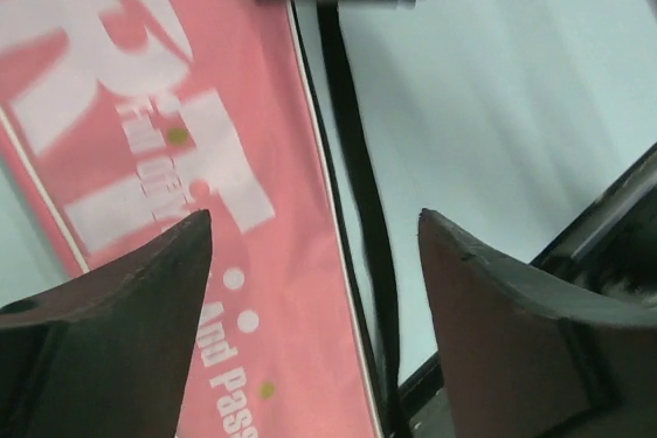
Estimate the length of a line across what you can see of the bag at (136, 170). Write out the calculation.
Real size ≈ 17.5 cm
Edge pixels: (26, 195), (315, 130)
Size in the image = √((315 − 26)² + (195 − 130)²) = 296 px
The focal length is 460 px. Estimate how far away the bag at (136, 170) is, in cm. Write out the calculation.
Distance = focal length × real size ÷ size in the image = 460 × 17.5 ÷ 296 = 27.2 cm
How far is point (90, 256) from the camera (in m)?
0.257
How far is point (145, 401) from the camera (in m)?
0.094
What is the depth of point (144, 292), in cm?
9.3
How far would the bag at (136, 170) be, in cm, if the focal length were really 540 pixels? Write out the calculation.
Distance = focal length × real size ÷ size in the image = 540 × 17.5 ÷ 296 = 31.9 cm
